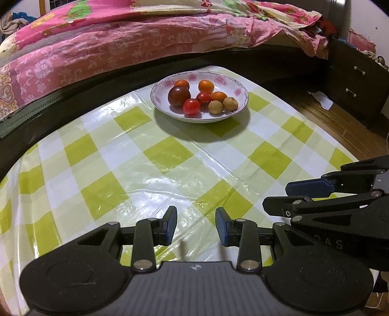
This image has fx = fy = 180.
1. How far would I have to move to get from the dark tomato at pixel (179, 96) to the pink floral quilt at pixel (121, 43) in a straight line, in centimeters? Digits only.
18.0
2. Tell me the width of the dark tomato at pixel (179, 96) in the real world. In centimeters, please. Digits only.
4.2
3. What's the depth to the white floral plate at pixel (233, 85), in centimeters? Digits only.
34.4
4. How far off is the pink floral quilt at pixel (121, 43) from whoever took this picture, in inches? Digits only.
11.3
